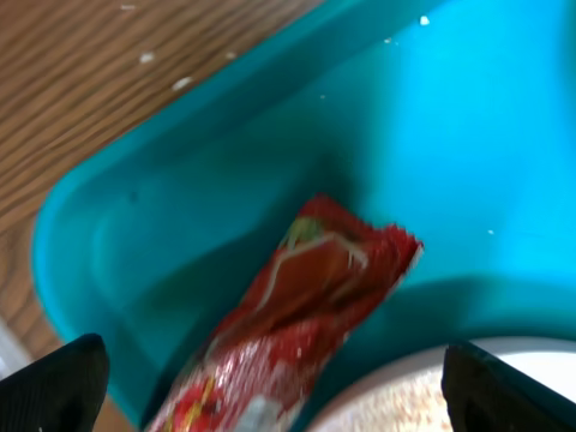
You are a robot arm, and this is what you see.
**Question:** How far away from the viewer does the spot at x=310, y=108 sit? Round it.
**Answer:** Roughly 12 centimeters.

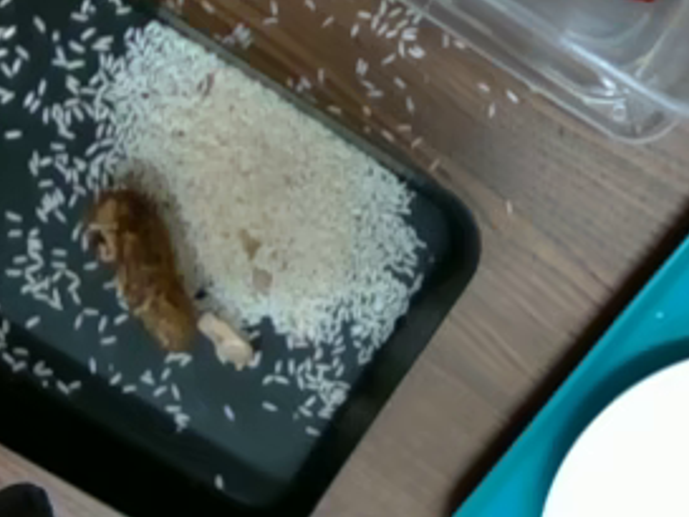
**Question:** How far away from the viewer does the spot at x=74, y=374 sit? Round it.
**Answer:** Roughly 38 centimeters.

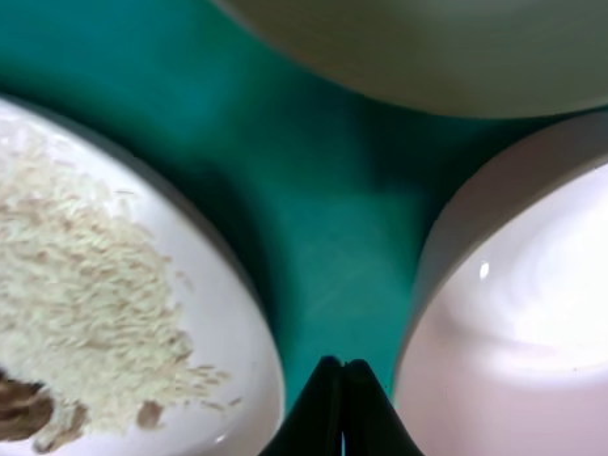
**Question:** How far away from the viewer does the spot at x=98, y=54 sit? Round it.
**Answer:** Roughly 11 centimeters.

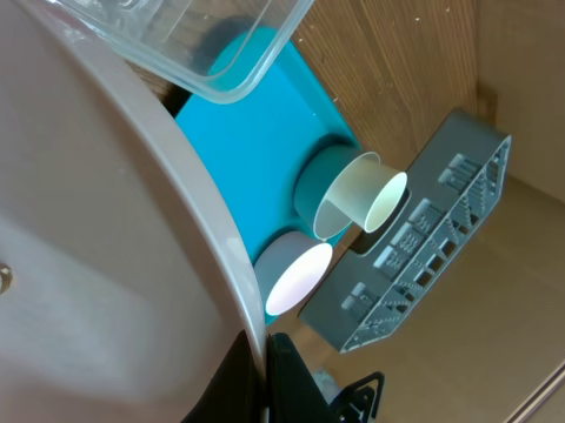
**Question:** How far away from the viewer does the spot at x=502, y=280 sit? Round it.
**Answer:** Roughly 103 centimeters.

